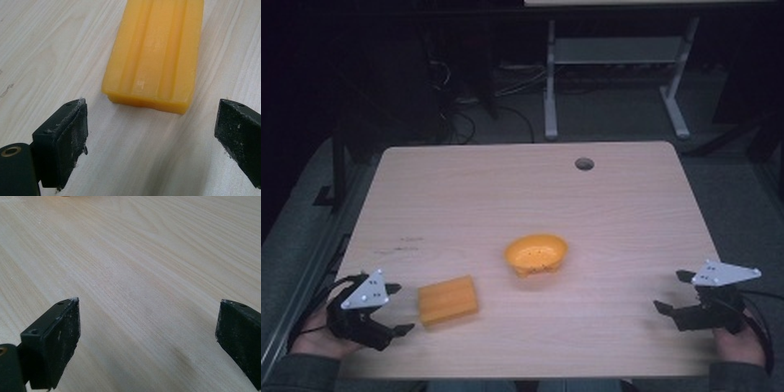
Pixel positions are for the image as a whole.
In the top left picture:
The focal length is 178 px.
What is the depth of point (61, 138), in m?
0.067
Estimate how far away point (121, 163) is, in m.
0.147
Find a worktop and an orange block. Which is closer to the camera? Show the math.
Worktop: at (24, 49), depth ≈ 20.6 cm
Orange block: at (155, 52), depth ≈ 14.0 cm
Depths: 14.0 < 20.6
Closer: orange block
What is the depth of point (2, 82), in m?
0.194
